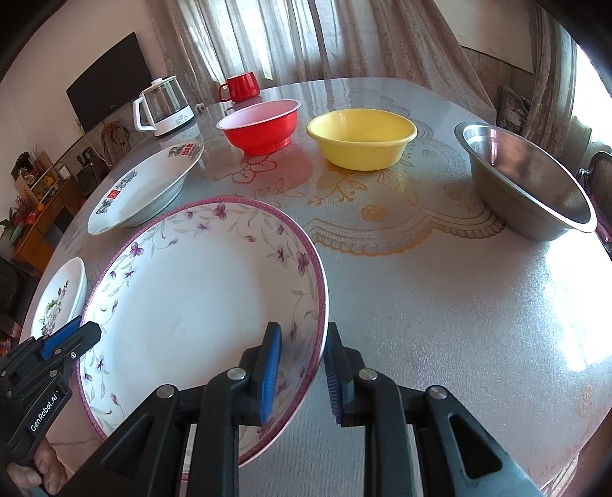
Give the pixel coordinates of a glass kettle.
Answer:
(162, 107)

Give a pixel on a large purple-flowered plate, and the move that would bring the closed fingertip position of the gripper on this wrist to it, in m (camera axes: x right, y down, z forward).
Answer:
(199,291), offset (-0.080, -0.017, 0.043)

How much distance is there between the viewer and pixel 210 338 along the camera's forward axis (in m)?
0.148

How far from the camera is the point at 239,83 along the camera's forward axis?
525 mm

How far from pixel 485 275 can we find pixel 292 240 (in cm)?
15.2

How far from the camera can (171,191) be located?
0.785 ft

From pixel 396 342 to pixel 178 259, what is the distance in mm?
187

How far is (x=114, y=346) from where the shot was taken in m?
0.151

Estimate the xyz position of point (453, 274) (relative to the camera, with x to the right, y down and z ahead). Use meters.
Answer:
(0.114, 0.006, 0.147)

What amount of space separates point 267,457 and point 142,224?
0.296 m

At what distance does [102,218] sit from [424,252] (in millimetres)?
390

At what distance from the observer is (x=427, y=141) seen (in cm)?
26.6

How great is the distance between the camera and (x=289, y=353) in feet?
0.403

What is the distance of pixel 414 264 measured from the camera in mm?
158

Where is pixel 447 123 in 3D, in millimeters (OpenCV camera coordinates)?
(268, -261, 306)

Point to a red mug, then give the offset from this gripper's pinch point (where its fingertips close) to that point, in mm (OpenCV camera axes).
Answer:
[240, 87], offset (-181, -571, 405)

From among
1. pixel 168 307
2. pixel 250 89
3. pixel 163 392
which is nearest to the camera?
pixel 163 392

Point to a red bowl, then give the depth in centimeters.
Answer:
[262, 124], 25.1 centimeters

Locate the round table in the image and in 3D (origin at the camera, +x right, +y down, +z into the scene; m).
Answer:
(440, 306), at (0.094, 0.027, 0.136)

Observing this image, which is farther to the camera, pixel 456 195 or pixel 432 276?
pixel 456 195

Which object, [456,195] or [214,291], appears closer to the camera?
[214,291]

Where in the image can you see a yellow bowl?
(361, 138)

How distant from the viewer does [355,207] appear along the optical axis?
0.666 feet
